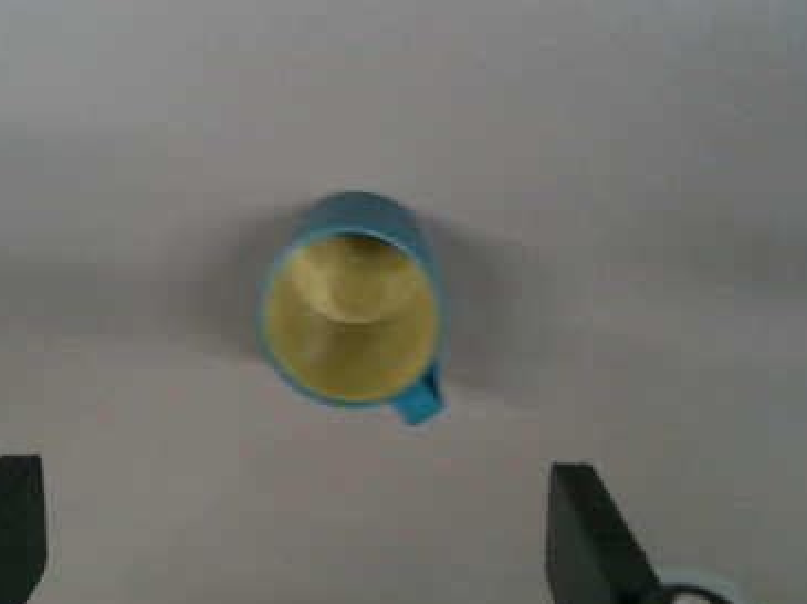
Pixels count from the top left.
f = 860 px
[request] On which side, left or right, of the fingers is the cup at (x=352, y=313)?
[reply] right
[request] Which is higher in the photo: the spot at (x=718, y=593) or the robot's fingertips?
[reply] the robot's fingertips
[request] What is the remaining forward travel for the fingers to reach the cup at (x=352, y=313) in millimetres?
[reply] 307
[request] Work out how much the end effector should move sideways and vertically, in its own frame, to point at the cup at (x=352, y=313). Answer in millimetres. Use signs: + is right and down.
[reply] (10, 36)
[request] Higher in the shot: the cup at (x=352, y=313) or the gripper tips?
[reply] the cup at (x=352, y=313)
